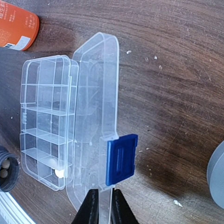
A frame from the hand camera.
Find the depth of the blue latch seen at (121, 158). Use centimeters. Round it.
8 cm
Which one's nearer, the point at (50, 58) or the point at (198, 69)?
The point at (198, 69)
Is the point at (88, 119) less than 30 cm from the camera?
Yes
Where along the depth axis is the point at (189, 82), counting from the camera in centimeters? Round it.
10 cm
